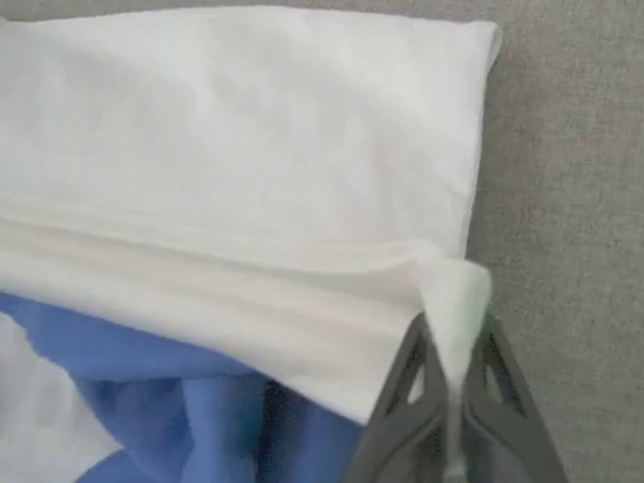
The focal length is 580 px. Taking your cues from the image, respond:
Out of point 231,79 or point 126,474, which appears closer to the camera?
point 126,474

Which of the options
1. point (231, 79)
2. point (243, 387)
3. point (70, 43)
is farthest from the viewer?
point (70, 43)

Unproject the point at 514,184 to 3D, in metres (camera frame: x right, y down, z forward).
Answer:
(0.063, -0.019, 0.184)

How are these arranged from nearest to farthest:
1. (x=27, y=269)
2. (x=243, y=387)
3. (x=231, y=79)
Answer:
(x=243, y=387) < (x=27, y=269) < (x=231, y=79)

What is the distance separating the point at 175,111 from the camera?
0.724 ft

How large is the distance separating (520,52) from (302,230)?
0.114 metres

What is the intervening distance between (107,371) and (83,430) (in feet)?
0.108

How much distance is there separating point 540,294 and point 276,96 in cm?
11.2

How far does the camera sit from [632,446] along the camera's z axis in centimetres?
13.6

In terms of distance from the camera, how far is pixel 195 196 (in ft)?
0.648

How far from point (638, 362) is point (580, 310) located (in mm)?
22

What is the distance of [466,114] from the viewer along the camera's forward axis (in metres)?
0.180

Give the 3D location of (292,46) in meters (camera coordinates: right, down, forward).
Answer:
(-0.010, -0.070, 0.218)

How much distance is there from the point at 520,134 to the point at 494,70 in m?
0.033

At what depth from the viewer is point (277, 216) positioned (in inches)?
7.15

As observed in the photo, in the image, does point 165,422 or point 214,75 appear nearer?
point 165,422

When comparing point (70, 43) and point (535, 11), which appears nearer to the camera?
point (535, 11)

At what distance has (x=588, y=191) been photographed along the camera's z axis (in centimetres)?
17.4

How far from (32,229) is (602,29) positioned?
0.687 feet

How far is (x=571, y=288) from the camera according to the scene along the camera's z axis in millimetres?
160

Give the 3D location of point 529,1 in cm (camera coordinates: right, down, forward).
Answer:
(8.4, -10.0, 22.9)

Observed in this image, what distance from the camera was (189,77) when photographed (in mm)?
227

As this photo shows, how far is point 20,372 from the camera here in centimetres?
19.7
